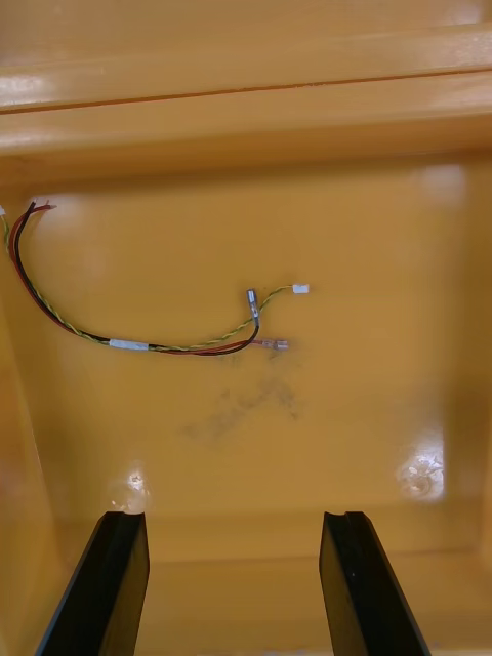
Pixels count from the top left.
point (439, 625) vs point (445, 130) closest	Point (445, 130)
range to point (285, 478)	0.27 m
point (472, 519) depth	0.27 m
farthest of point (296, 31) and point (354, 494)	Point (354, 494)
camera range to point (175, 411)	0.26 m
